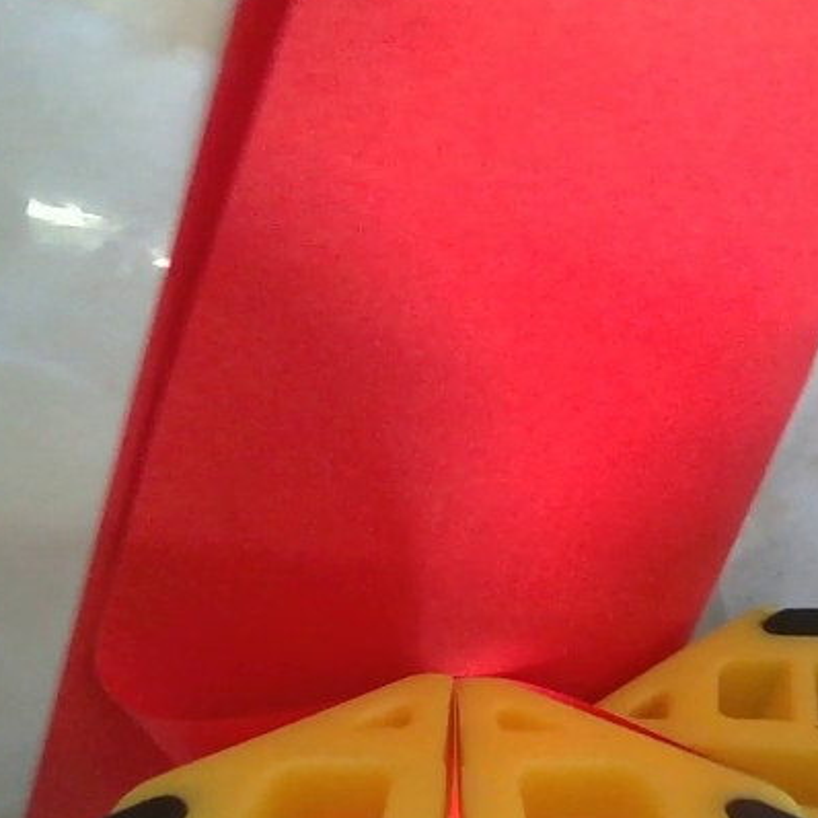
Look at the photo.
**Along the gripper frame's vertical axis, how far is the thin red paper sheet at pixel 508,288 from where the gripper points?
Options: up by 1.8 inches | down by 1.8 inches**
up by 1.8 inches

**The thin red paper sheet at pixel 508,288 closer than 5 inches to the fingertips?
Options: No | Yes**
Yes

